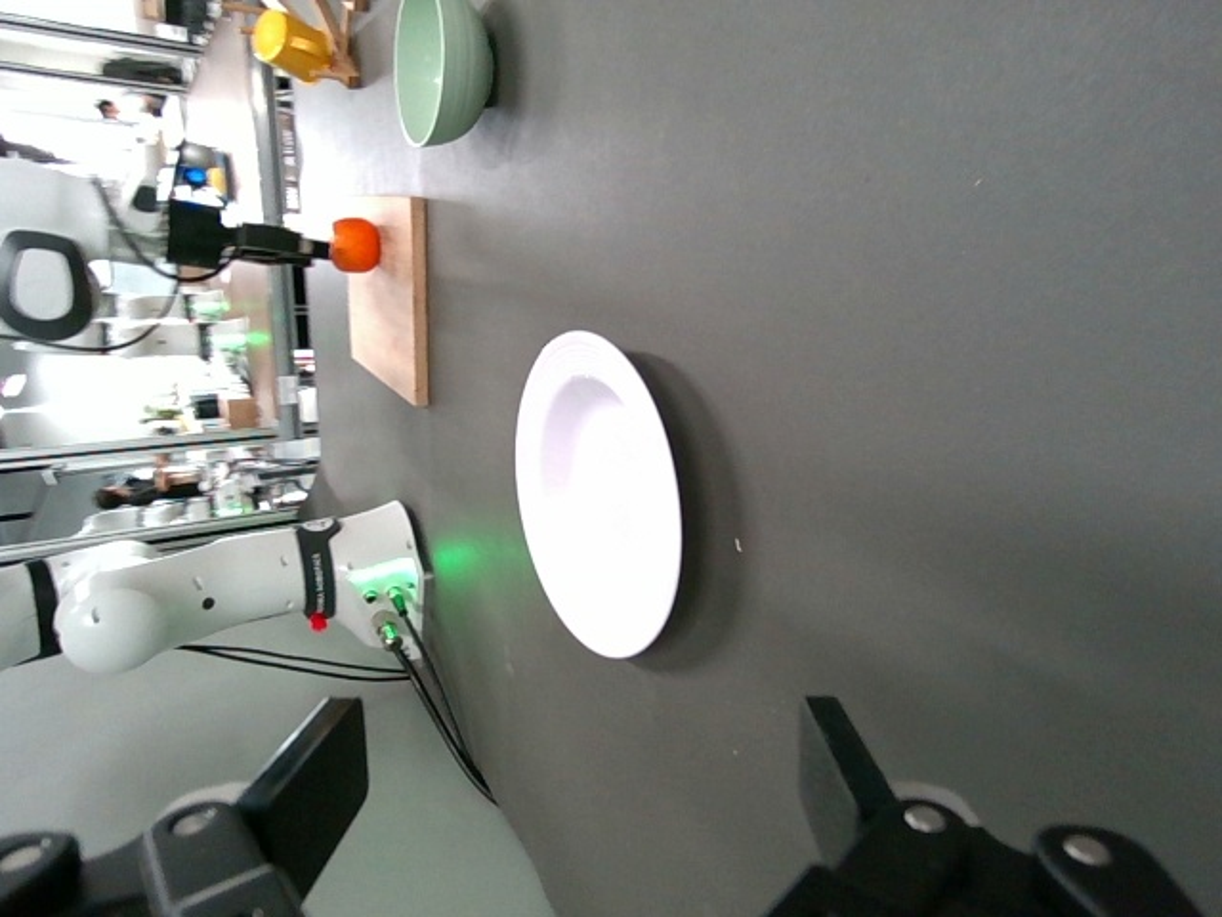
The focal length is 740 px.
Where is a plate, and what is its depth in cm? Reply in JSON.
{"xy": [596, 467], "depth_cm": 53.4}
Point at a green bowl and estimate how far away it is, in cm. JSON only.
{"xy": [443, 56], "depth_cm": 57.9}
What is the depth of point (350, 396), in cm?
123.0
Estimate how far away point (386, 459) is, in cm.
106.7
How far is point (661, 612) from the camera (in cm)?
43.9
